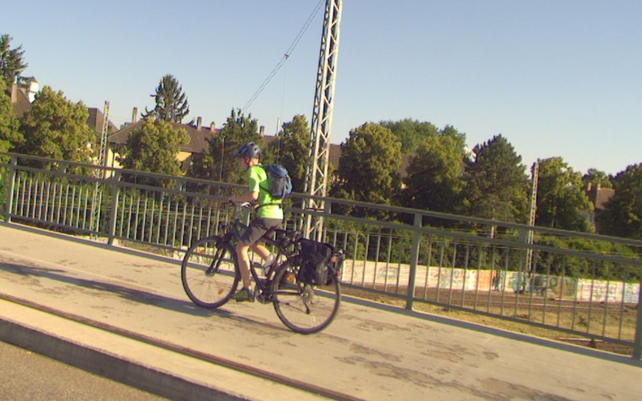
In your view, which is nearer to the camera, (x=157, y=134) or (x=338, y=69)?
(x=338, y=69)

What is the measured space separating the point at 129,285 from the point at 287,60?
56.2ft

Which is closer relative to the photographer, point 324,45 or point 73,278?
point 73,278

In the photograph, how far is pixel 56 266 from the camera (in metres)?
8.04

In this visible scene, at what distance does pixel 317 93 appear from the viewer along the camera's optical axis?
20765 millimetres

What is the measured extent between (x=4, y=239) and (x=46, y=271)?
253 centimetres

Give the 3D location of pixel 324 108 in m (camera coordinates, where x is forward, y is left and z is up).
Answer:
(20.78, -0.07, 2.66)

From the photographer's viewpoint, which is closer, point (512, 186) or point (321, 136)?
point (321, 136)

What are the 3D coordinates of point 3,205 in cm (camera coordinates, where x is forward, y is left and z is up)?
(1159, 564, -9)

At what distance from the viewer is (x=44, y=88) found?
7228 cm

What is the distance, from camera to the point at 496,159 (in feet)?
273

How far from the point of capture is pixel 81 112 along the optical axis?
73.3 meters

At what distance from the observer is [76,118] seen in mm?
72739

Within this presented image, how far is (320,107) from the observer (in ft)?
66.8

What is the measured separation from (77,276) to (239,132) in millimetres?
60904

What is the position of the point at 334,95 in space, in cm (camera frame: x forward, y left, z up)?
(2058, -36, 298)

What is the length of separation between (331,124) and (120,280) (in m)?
13.4

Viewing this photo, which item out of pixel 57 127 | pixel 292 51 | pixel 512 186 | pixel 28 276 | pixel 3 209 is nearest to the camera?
pixel 28 276

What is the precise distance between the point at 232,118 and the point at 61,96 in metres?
21.0

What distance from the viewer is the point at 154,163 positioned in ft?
249

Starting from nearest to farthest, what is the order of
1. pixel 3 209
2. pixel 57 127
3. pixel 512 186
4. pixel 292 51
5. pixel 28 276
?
1. pixel 28 276
2. pixel 3 209
3. pixel 292 51
4. pixel 57 127
5. pixel 512 186

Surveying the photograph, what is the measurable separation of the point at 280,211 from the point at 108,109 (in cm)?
5617

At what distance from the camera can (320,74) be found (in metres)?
20.8
